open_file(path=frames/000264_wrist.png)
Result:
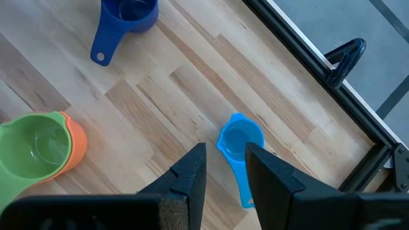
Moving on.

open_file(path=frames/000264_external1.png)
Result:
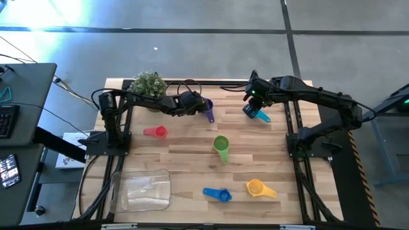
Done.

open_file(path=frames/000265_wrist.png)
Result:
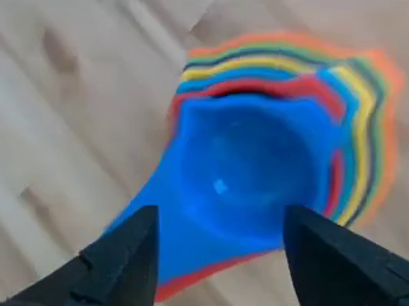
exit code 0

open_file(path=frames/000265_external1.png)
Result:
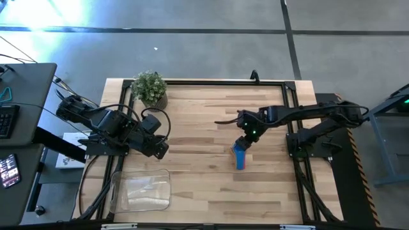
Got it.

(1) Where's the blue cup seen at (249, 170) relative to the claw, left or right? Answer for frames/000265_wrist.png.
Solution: right
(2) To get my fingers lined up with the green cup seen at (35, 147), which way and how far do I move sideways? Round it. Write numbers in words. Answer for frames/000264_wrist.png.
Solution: twenty-five centimetres to the left
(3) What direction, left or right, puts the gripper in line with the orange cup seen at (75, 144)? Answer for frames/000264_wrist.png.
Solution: left
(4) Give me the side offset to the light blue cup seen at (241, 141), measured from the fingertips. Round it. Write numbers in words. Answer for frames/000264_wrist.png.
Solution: four centimetres to the right
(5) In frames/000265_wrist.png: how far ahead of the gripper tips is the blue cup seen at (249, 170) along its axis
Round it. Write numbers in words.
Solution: four centimetres
